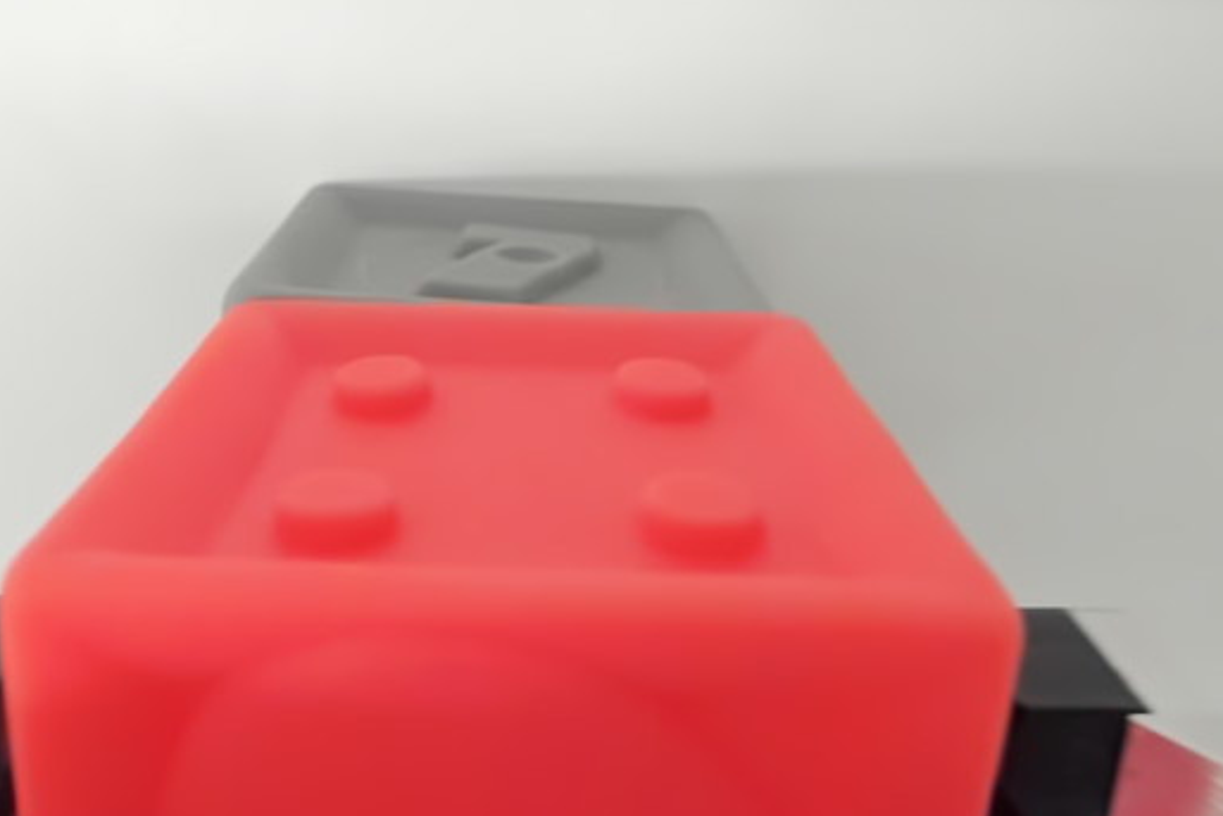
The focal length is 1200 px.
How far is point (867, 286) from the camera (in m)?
0.167
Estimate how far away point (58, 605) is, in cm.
6.8
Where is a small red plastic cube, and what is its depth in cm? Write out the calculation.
Location: (465, 593)
Endpoints: (5, 593), (1002, 593)
Span in pixels = 1002 - 5 = 997 px
Physical span ~ 5.7 cm
Distance = focal length * physical span / span in pixels = 1200 * 5.7 / 997 = 6.9 cm
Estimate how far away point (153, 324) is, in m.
0.168
